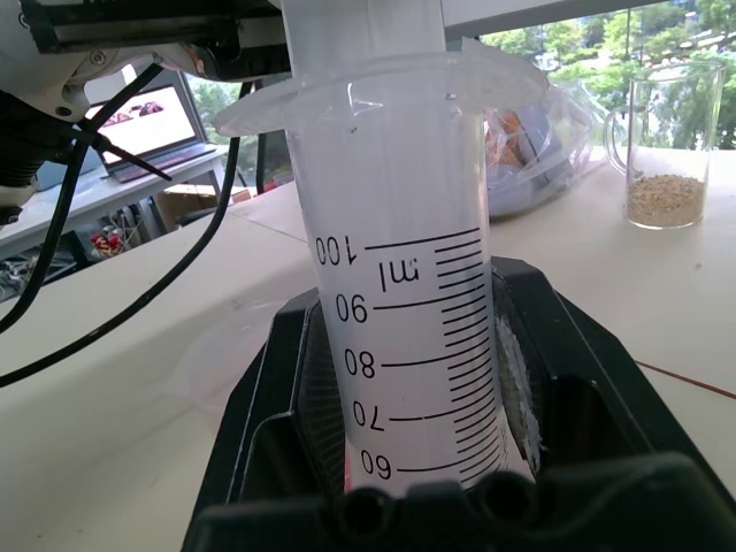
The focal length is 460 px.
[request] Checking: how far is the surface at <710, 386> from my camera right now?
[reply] 24.9cm
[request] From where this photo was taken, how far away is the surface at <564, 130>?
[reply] 48.6cm
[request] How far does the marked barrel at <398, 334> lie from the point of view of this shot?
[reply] 7.5cm
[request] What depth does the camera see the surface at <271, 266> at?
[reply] 48.5cm
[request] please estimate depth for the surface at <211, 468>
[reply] 6.0cm
